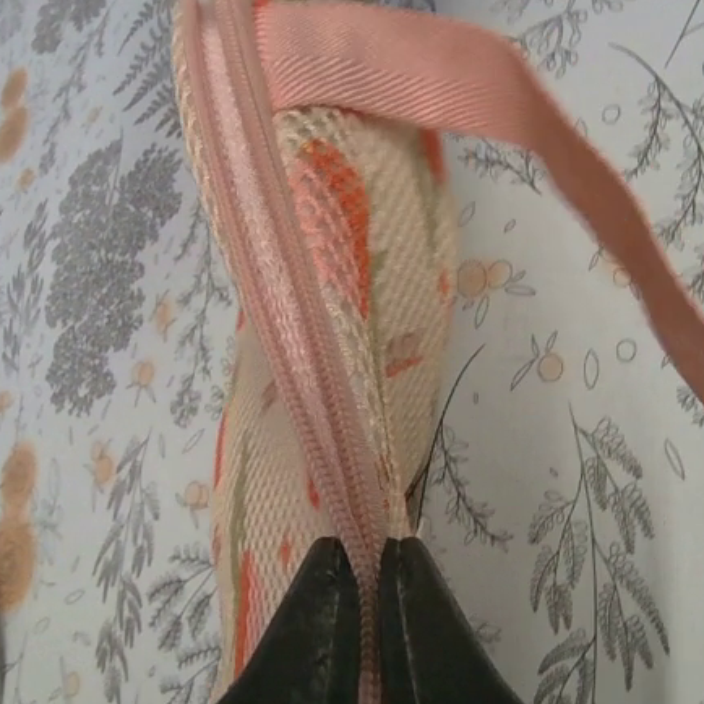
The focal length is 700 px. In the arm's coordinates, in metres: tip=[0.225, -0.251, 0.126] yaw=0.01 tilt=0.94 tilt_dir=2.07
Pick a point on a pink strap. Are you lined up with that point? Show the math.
Pink strap: pixel (638, 260)
Where the gripper would land if lowered vertically: (615, 578)
Error right in the picture ~ 0.019 m
Error up in the picture ~ 0.089 m
Picture right, in the arm's axes = (cos(yaw), sin(yaw)) = (cos(0.01), sin(0.01)) = (1.000, 0.010)
Picture up, in the arm's axes = (-sin(yaw), cos(yaw)) = (-0.010, 1.000)
Move = error right * picture right + error up * picture up = 0.019 * (1.000, 0.010) + 0.089 * (-0.010, 1.000) = (0.018, 0.089) m
New position = tip + move = (0.225, -0.251) + (0.018, 0.089) = (0.243, -0.162) m
Length of the move = sqrt(0.018**2 + 0.089**2) = 0.091 m
Lined up (within 0.02 m)? 0.091 >= 0.02, so no
